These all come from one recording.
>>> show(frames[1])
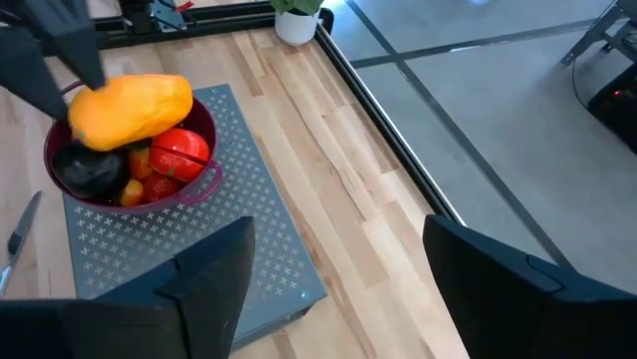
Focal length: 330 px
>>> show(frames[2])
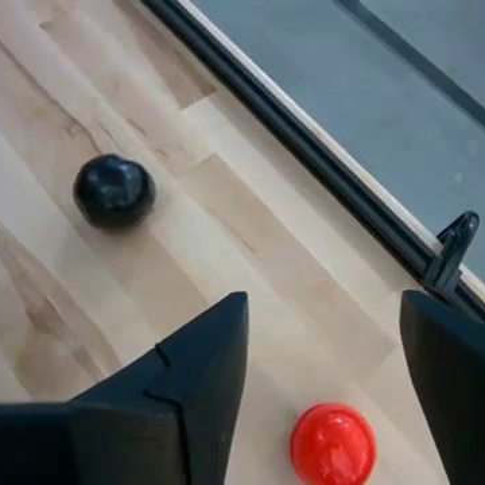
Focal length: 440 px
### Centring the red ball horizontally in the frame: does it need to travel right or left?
left

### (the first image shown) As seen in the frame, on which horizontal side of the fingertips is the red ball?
left

